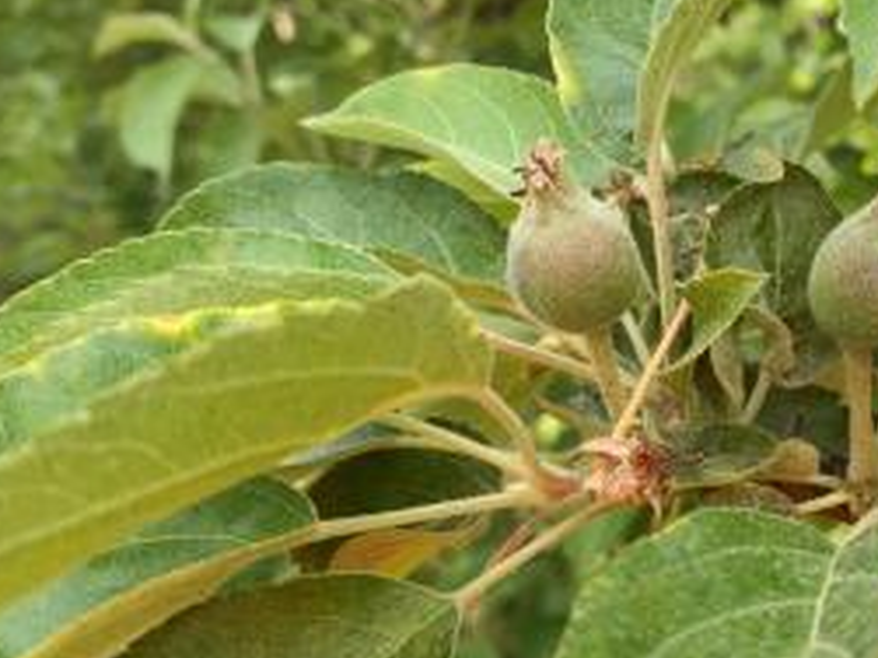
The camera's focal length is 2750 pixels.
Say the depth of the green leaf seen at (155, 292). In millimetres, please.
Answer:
323
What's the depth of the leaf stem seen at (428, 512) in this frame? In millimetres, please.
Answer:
348
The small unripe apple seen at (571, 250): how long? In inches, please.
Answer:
0.9
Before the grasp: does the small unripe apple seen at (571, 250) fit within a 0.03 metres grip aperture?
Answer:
Yes.
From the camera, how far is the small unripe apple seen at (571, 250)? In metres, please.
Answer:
0.334
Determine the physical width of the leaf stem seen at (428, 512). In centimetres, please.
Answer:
0.2
